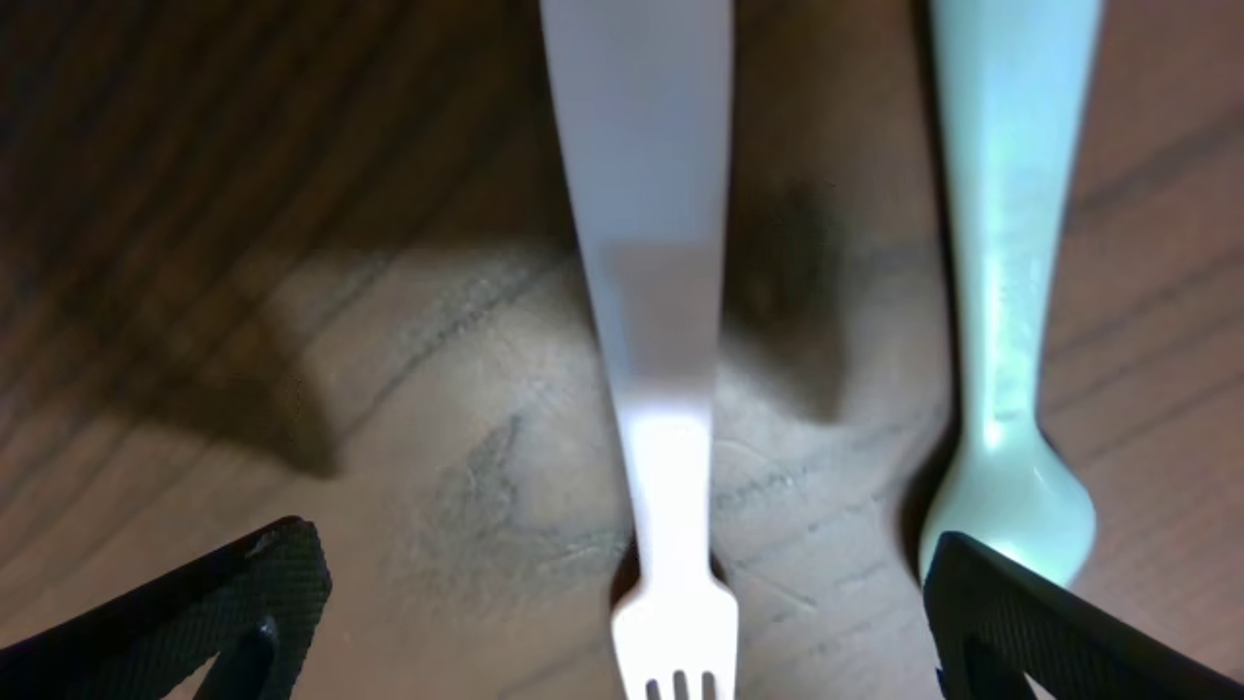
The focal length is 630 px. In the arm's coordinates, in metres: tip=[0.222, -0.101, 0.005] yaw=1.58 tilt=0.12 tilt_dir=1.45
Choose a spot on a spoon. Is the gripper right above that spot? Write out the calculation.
Spoon: pixel (1013, 47)
Where the gripper would land: (601, 490)
Gap right in the image ~ 0.050 m
Gap up in the image ~ 0.073 m
Image right, in the arm's axes = (cos(yaw), sin(yaw)) = (cos(1.58), sin(1.58)) = (-0.009, 1.000)
Image up, in the arm's axes = (-sin(yaw), cos(yaw)) = (-1.000, -0.009)
Move = gap right * image right + gap up * image up = 0.050 * (-0.009, 1.000) + 0.073 * (-1.000, -0.009) = (-0.073, 0.049) m
New position = tip + move = (0.222, -0.101) + (-0.073, 0.049) = (0.149, -0.052) m
Length of the move = sqrt((-0.073)**2 + 0.049**2) = 0.088 m
Lined up (within 0.02 m)? 0.088 >= 0.02, so no
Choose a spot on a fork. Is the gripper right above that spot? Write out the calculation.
Fork: pixel (636, 49)
Where the gripper would land: (601, 490)
Gap right in the image ~ 0.004 m
Gap up in the image ~ 0.072 m
Image right, in the arm's axes = (cos(yaw), sin(yaw)) = (cos(1.58), sin(1.58)) = (-0.009, 1.000)
Image up, in the arm's axes = (-sin(yaw), cos(yaw)) = (-1.000, -0.009)
Move = gap right * image right + gap up * image up = 0.004 * (-0.009, 1.000) + 0.072 * (-1.000, -0.009) = (-0.072, 0.003) m
New position = tip + move = (0.222, -0.101) + (-0.072, 0.003) = (0.150, -0.098) m
Length of the move = sqrt((-0.072)**2 + 0.003**2) = 0.072 m
Lined up (within 0.02 m)? 0.072 >= 0.02, so no
